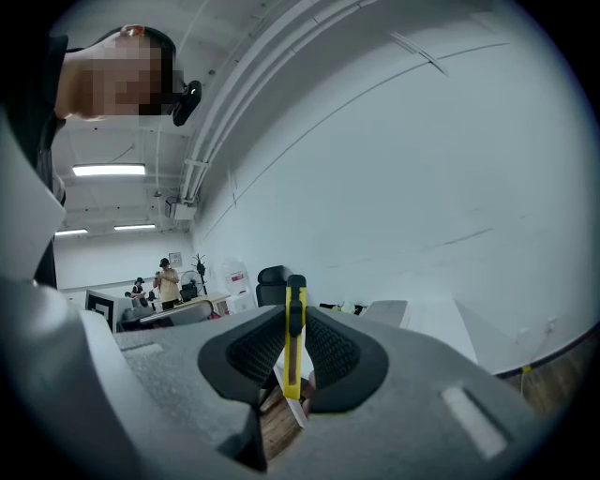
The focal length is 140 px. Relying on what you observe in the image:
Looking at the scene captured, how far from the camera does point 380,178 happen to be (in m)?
0.739

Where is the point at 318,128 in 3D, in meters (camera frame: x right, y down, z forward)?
(0.165, -0.869, 0.957)

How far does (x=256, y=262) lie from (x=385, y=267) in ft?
4.349

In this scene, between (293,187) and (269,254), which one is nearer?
(293,187)

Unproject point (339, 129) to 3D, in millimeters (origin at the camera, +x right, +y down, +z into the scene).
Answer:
(305, -782, 854)

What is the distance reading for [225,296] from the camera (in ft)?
7.390

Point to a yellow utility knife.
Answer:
[295, 340]

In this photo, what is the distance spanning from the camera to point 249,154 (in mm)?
1542

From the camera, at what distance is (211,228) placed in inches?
101.35

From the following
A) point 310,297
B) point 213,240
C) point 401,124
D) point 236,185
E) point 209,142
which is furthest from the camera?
point 213,240

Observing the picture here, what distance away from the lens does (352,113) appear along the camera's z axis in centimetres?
77.8

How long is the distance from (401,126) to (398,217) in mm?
567

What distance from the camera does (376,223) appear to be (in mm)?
779

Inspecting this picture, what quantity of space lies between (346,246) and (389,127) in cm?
82.3

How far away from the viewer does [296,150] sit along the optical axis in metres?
1.110

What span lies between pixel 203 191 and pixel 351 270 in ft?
10.913

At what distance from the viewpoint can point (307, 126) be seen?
1016 mm

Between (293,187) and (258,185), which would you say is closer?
(293,187)
